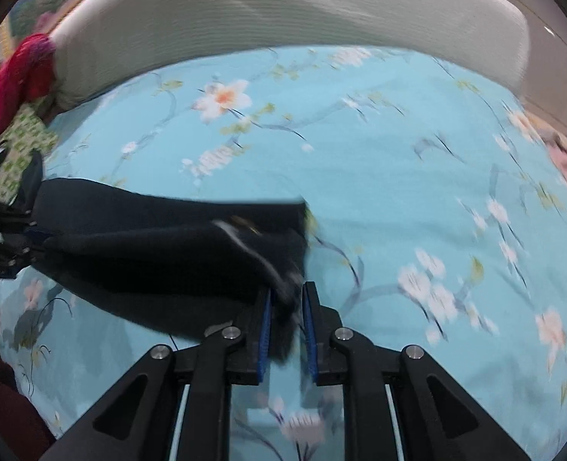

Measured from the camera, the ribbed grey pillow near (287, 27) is thirty centimetres away.
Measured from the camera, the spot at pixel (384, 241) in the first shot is fifteen centimetres away.
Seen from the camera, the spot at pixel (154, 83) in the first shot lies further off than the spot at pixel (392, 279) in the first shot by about twenty-one centimetres.
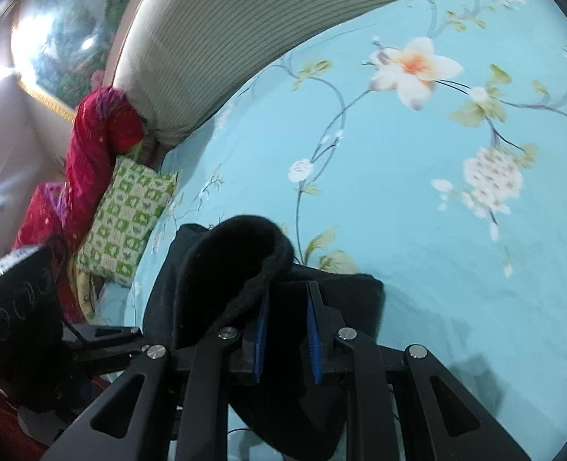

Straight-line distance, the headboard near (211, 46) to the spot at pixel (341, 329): forty-eight centimetres.
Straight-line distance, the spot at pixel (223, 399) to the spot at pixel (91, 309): seventy-three centimetres.
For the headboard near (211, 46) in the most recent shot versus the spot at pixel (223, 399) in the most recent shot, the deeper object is the headboard near (211, 46) in the most recent shot.
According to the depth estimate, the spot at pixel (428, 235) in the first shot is fifteen centimetres from the camera.
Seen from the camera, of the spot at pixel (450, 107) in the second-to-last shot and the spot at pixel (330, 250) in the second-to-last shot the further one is the spot at pixel (450, 107) in the second-to-last shot.
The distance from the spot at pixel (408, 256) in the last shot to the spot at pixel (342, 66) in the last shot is twenty-four centimetres.
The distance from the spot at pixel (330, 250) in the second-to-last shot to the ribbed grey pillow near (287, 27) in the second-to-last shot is forty-one centimetres.
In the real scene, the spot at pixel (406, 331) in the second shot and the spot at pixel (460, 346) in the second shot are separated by three centimetres, point to point.
